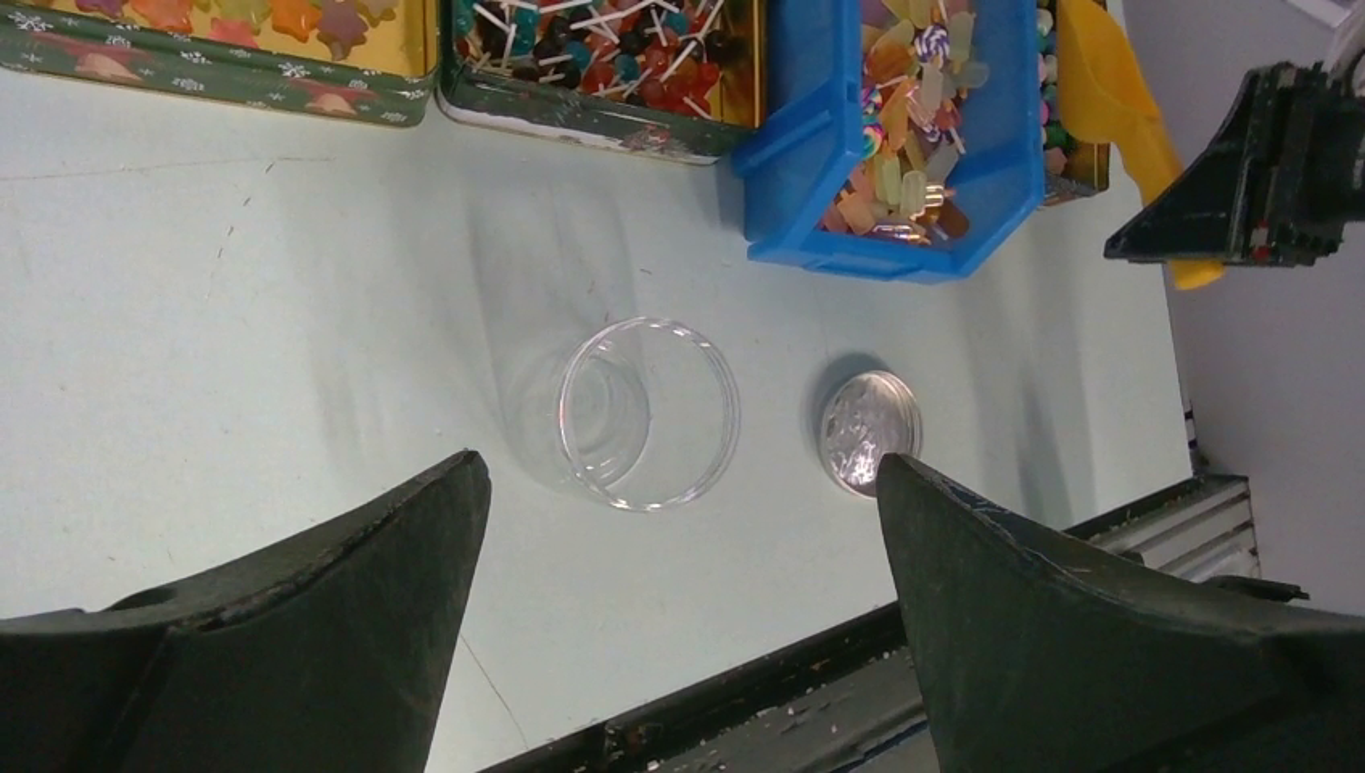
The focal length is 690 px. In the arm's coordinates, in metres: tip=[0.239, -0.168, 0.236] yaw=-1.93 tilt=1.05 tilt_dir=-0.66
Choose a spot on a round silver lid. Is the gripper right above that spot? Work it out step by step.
Round silver lid: at (870, 422)
Going straight down, the gripper lands at: (472, 460)
Gap right in the picture ~ 0.264 m
Gap up in the picture ~ 0.025 m
Picture right, in the arm's axes = (cos(yaw), sin(yaw)) = (cos(-1.93), sin(-1.93)) = (-0.352, -0.936)
Picture up, in the arm's axes = (-sin(yaw), cos(yaw)) = (0.936, -0.352)
Move = gap right * picture right + gap up * picture up = 0.264 * (-0.352, -0.936) + 0.025 * (0.936, -0.352) = (-0.070, -0.256) m
Target = tip + move = (0.239, -0.168) + (-0.070, -0.256) = (0.169, -0.424) m
Length of the move = sqrt((-0.070)**2 + (-0.256)**2) = 0.265 m
Lined up (within 0.02 m)? 0.265 >= 0.02, so no
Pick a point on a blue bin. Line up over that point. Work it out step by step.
Blue bin: at (799, 160)
Going straight down, the gripper lands at: (472, 460)
Gap right in the picture ~ 0.155 m
Gap up in the picture ~ 0.163 m
Picture right, in the arm's axes = (cos(yaw), sin(yaw)) = (cos(-1.93), sin(-1.93)) = (-0.352, -0.936)
Picture up, in the arm's axes = (-sin(yaw), cos(yaw)) = (0.936, -0.352)
Move = gap right * picture right + gap up * picture up = 0.155 * (-0.352, -0.936) + 0.163 * (0.936, -0.352) = (0.098, -0.202) m
Target = tip + move = (0.239, -0.168) + (0.098, -0.202) = (0.337, -0.370) m
Length of the move = sqrt(0.098**2 + (-0.202)**2) = 0.225 m
Lined up before the move (within 0.02 m)? 0.225 >= 0.02, so no
